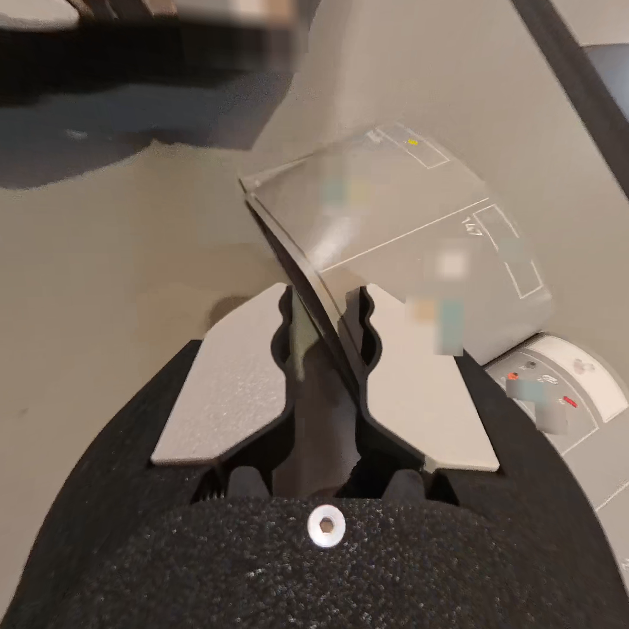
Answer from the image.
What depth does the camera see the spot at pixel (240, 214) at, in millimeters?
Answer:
about 209 mm
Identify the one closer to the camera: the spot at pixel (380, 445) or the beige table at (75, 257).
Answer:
the spot at pixel (380, 445)
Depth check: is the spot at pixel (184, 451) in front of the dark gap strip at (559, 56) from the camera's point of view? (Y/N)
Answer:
Y
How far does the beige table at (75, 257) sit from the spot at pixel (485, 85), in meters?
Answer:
about 0.344 m
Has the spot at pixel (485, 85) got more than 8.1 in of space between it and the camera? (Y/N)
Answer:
Y
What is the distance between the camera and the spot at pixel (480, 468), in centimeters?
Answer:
about 6.2 cm
